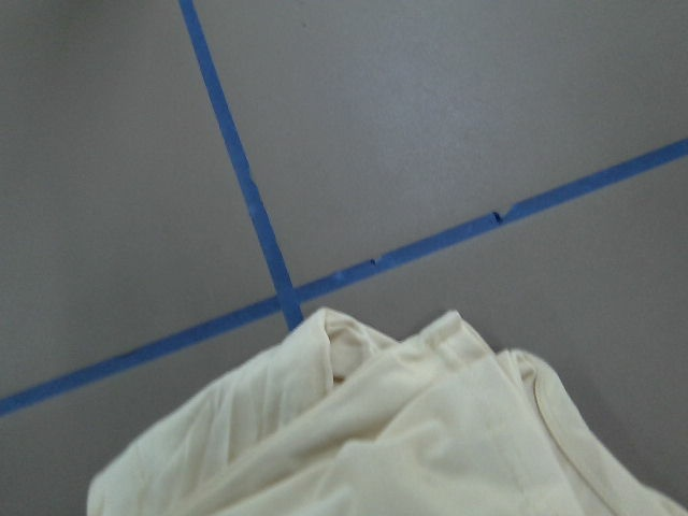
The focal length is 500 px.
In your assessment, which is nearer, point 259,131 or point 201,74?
point 259,131

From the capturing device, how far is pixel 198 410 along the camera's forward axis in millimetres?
252

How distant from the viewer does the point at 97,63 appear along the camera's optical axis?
36.0cm

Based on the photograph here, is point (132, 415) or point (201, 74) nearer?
point (132, 415)

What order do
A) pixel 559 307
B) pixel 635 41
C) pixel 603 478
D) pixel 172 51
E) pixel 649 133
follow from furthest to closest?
pixel 172 51 > pixel 635 41 > pixel 649 133 > pixel 559 307 > pixel 603 478

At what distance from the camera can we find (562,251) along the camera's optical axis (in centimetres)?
27.1

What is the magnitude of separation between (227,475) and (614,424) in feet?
0.61

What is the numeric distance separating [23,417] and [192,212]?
0.487 ft

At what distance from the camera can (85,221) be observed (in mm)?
314

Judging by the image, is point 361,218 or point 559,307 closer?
point 559,307

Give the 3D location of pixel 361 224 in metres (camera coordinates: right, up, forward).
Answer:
(0.010, 0.019, 0.290)

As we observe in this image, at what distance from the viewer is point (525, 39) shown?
1.052 feet

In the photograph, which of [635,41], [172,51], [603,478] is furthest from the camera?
[172,51]

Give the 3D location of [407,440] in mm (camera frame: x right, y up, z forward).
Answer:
(29, -86, 234)

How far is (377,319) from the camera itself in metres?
0.27

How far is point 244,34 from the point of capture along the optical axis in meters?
0.35

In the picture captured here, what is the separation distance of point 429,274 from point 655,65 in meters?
0.19

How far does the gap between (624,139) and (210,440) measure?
0.925ft

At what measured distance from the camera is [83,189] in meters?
0.32

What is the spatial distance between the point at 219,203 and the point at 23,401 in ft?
0.52

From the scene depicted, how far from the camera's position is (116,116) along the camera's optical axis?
340 millimetres

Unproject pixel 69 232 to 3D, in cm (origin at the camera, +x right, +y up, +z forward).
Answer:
(-17.4, 1.5, 31.3)

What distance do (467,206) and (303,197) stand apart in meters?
0.10
